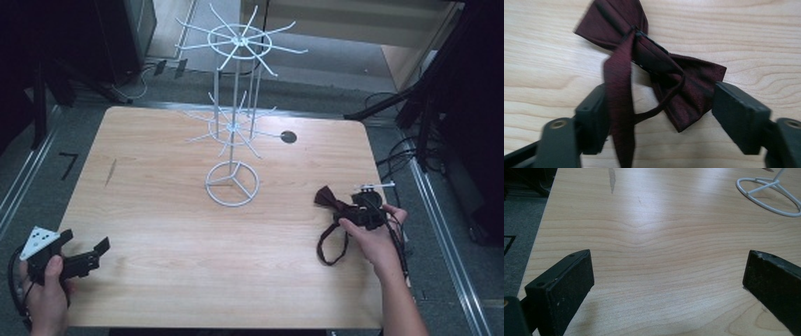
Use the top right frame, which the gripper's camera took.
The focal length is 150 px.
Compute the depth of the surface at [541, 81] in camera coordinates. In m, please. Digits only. 0.127
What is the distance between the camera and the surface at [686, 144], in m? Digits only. 0.115
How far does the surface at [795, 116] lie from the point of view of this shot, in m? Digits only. 0.116
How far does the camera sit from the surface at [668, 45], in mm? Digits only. 129
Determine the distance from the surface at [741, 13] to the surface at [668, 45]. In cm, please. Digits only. 7.2
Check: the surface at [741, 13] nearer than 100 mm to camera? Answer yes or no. No
